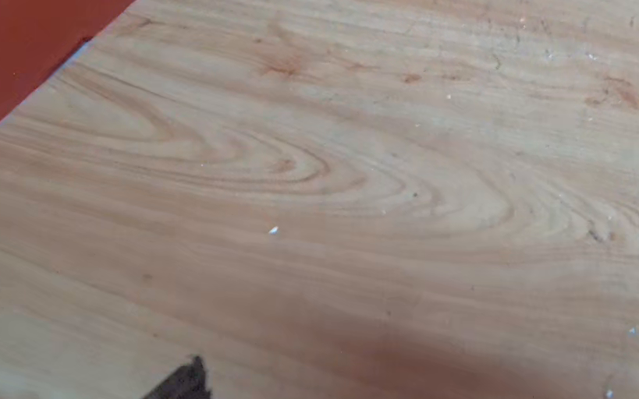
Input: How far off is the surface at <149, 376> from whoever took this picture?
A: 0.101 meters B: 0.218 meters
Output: B
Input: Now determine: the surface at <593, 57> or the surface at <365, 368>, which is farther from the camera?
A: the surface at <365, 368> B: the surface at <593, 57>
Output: B
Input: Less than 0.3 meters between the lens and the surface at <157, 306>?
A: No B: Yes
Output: B
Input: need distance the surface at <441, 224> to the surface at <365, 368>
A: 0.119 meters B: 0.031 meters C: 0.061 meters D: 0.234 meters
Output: C
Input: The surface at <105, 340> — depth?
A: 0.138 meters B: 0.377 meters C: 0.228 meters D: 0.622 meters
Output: C
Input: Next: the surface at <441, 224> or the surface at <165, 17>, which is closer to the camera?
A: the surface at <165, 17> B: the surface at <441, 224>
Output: B
